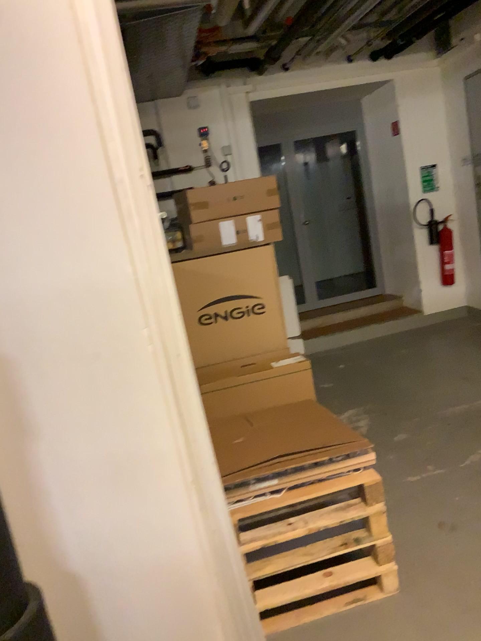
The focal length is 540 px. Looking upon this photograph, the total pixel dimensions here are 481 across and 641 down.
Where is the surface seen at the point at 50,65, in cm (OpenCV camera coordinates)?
(-32, -42, 91)

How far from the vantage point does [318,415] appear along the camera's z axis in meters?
2.29

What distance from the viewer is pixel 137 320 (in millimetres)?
1003

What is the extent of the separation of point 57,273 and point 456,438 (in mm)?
2904

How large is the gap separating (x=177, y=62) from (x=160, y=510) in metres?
3.82

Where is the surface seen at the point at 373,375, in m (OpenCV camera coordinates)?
(1.15, 0.53, 4.58)

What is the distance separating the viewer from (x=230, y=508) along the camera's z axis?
6.38 ft

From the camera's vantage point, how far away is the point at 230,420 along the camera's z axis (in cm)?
234

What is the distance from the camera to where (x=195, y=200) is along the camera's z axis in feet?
12.1

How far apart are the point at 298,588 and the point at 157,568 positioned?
1135mm

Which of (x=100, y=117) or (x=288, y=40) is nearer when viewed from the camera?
(x=100, y=117)

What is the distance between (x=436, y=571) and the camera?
2.17 metres

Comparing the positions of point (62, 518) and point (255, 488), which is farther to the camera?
point (255, 488)

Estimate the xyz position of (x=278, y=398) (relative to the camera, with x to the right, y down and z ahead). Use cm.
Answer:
(20, 43, 273)

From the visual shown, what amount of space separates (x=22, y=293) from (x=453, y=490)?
2.43 metres

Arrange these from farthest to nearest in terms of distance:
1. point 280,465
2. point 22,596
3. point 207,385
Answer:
point 207,385
point 280,465
point 22,596

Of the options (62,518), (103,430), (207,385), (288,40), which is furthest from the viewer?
(288,40)

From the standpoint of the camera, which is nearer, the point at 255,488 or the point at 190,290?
the point at 255,488

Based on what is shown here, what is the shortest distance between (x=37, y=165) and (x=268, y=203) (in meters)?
2.85

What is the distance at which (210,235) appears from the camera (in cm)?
355

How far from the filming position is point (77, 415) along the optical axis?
1073 millimetres

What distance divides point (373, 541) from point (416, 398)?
2090 mm

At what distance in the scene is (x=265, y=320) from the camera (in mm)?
3066
